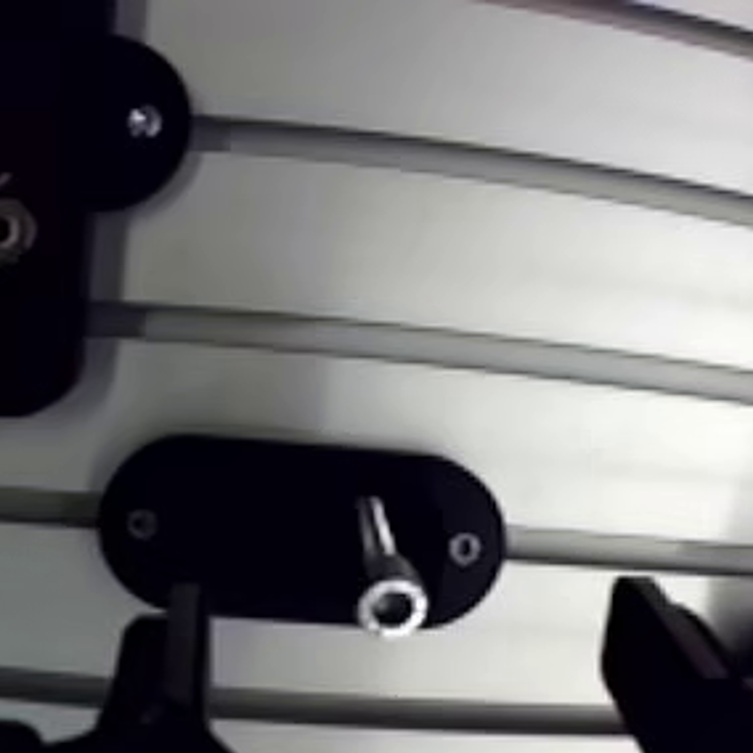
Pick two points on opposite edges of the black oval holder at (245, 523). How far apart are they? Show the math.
True span ≈ 10.5 cm
Opposite edges: (96, 516), (506, 548)
Span in the image = √((506 - 96)² + (548 - 516)²) = 411 px
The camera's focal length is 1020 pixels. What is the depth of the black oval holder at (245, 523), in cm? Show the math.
Distance = focal length × true span / span in the image = 1020 × 10.5 / 411 = 26.1 cm
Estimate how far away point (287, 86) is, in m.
0.247
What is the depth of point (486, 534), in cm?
25.7
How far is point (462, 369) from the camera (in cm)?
26.0
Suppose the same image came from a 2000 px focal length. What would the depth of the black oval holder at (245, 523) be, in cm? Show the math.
Distance = focal length × true span / span in the image = 2000 × 10.5 / 411 = 51.1 cm
